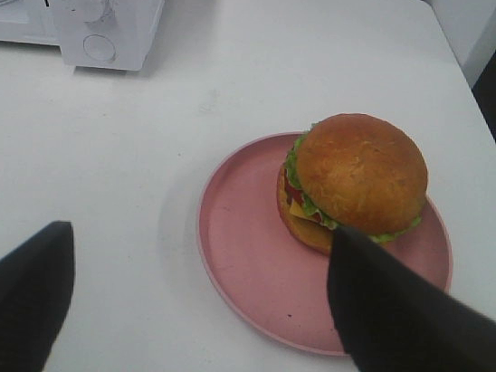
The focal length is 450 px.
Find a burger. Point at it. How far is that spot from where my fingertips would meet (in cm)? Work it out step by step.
Where the fingertips would meet: pixel (207, 256), depth ~ 12.0 cm
Burger: pixel (354, 172), depth ~ 33.1 cm
Ahead = object depth - fingertip depth = 33.1 - 12.0 = 21.1 cm
Right of the fingertips ~ 10.8 cm
Down from the fingertips ~ -0.7 cm
Distance = sqrt(ahead**2 + right**2 + down**2) = sqrt(21.1**2 + 10.8**2 + (-0.7)**2) = 23.7 cm
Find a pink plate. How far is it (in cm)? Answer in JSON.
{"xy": [267, 276], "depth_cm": 36.9}
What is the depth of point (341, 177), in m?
0.33
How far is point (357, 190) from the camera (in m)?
0.33
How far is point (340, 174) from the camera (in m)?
0.33
